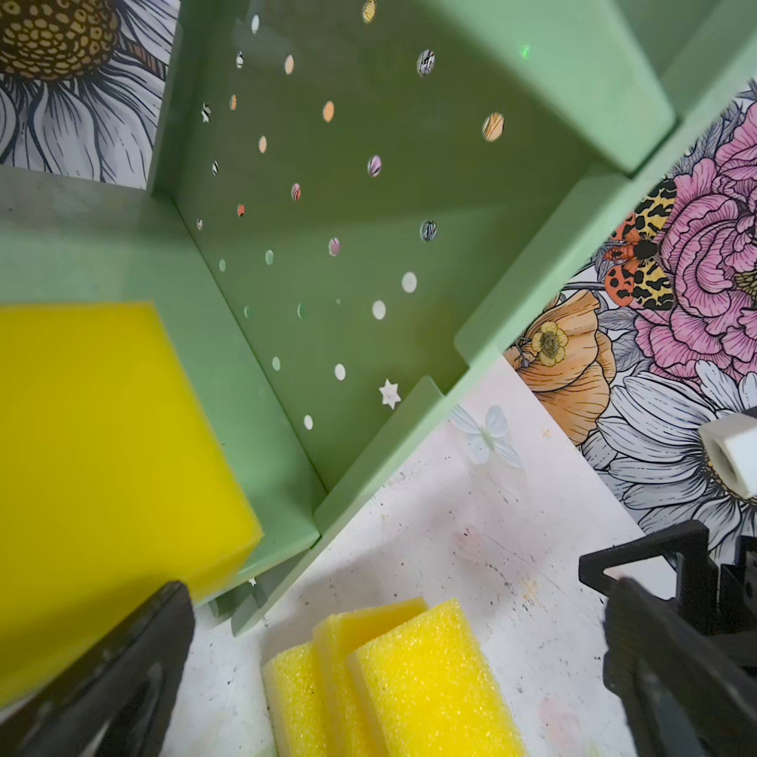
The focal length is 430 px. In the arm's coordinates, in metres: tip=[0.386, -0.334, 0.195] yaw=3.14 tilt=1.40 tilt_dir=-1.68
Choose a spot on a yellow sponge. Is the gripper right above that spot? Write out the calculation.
Yellow sponge: at (423, 676)
Where the gripper would land: (342, 656)
Error right in the image ≈ 0.083 m
Error up in the image ≈ 0.033 m (as if seen from straight overhead; perspective puts the point's pixel below the landing spot)
Image right, in the arm's axes = (cos(yaw), sin(yaw)) = (cos(3.14), sin(3.14)) = (-1.000, 0.002)
Image up, in the arm's axes = (-sin(yaw), cos(yaw)) = (-0.002, -1.000)
Move = error right × image right + error up × image up = 0.083 × (-1.000, 0.002) + 0.033 × (-0.002, -1.000) = (-0.083, -0.033) m
Target = tip + move = (0.386, -0.334) + (-0.083, -0.033) = (0.303, -0.367) m
Length of the move = √((-0.083)² + (-0.033)²) = 0.089 m
Lined up (within 0.02 m)? 0.089 ≥ 0.02, so no
